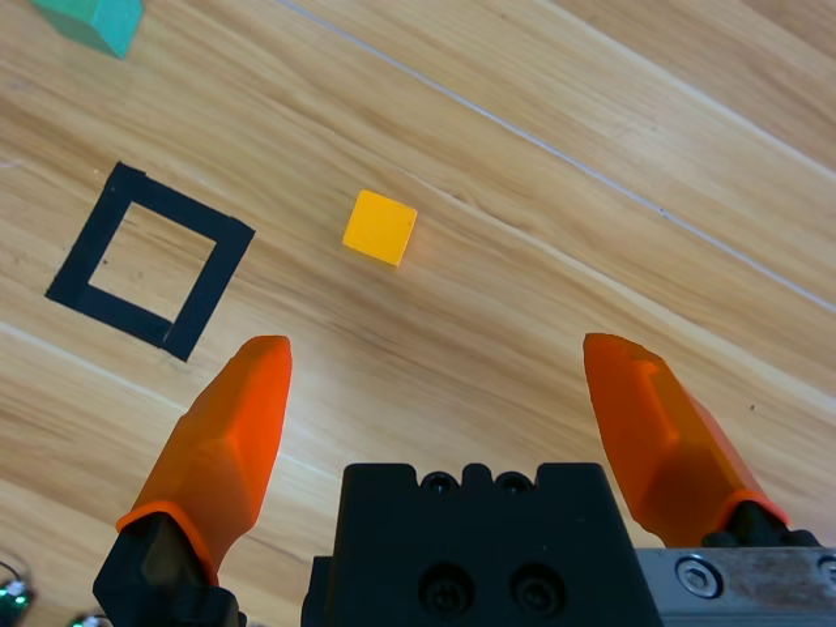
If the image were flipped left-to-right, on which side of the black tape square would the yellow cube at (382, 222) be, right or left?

Left

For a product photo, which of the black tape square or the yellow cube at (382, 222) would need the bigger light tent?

The black tape square

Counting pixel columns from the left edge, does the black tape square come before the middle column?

Yes

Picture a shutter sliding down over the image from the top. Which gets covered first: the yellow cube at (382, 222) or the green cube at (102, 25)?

The green cube

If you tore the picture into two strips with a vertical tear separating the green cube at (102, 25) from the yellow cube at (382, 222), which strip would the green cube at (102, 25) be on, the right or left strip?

Left

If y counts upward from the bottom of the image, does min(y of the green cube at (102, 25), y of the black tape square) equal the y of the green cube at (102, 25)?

No

